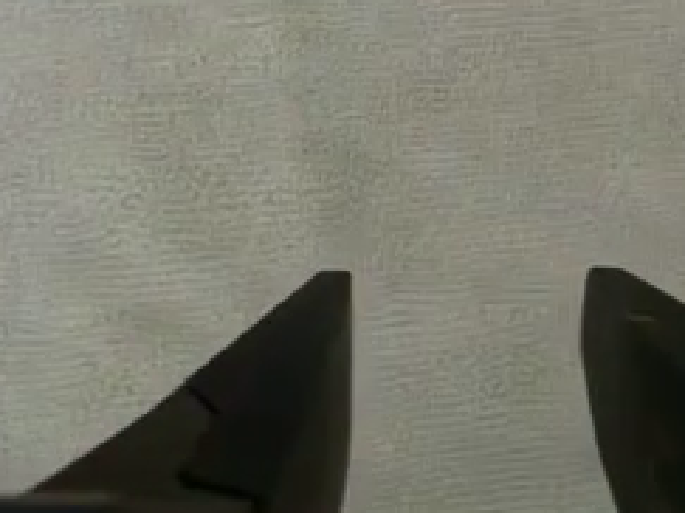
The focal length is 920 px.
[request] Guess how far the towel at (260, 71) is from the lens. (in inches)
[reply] Roughly 8.1 in.
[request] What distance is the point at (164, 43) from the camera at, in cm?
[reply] It's about 20.5 cm away.
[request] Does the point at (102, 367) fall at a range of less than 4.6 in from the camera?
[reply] no
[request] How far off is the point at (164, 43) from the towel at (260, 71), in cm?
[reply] It's about 2.3 cm.
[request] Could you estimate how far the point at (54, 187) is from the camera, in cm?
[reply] Around 20.3 cm.
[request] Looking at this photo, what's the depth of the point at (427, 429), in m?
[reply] Close to 0.204 m.
